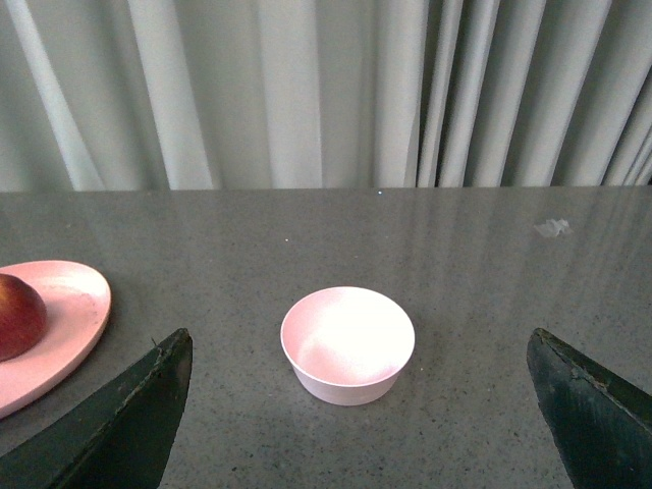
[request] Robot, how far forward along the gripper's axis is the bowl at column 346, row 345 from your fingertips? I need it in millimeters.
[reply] 227 millimeters
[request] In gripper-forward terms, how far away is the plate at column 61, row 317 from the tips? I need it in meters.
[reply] 0.261 meters
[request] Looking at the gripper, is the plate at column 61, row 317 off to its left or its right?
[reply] left
